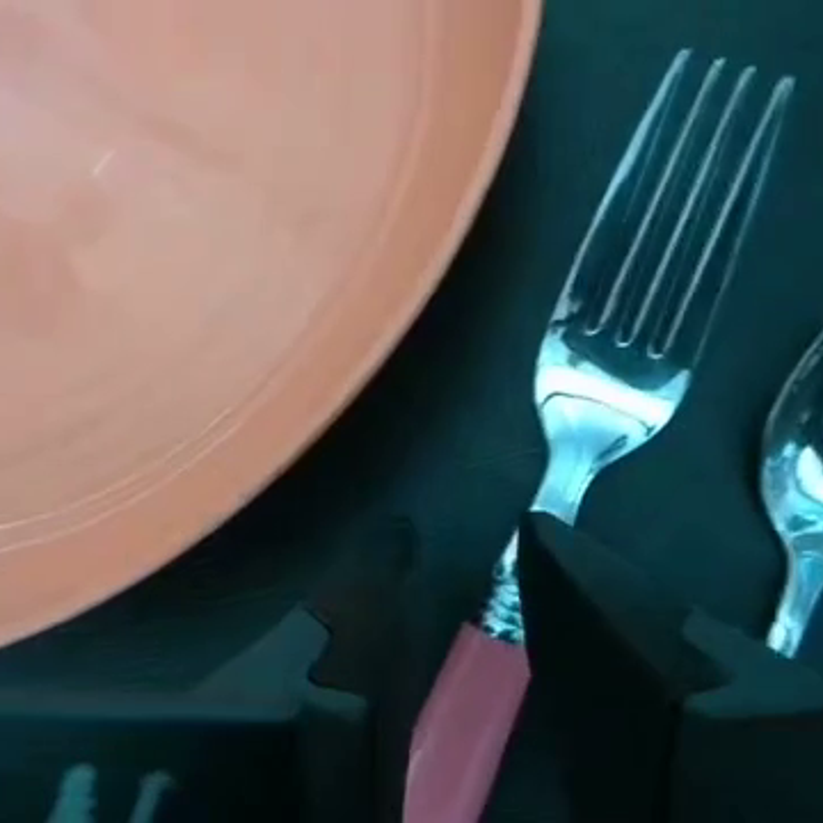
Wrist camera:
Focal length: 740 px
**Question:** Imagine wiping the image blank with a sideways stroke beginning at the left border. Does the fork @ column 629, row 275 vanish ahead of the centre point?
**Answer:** no

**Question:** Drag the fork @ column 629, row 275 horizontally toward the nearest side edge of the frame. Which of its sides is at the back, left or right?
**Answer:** left

